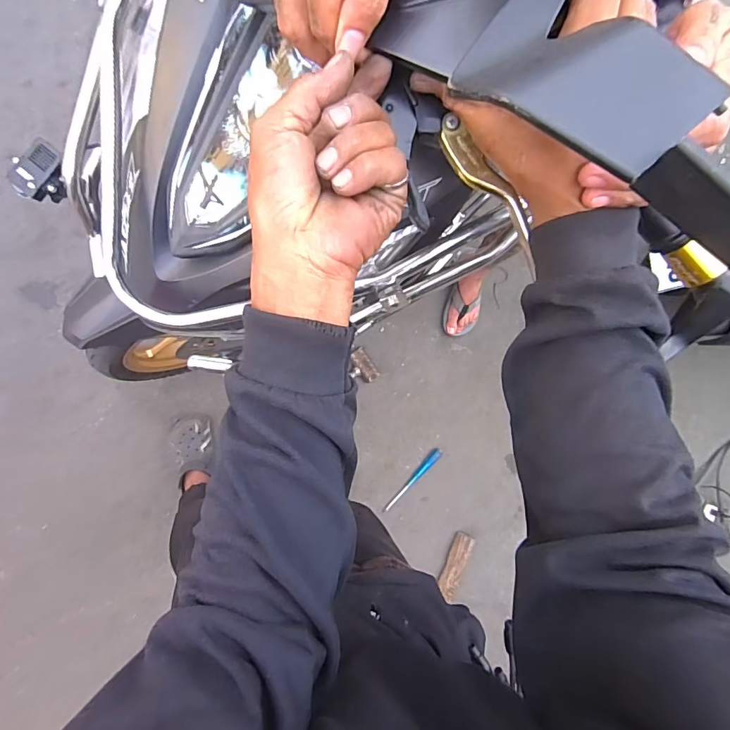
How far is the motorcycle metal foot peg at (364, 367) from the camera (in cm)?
125.8
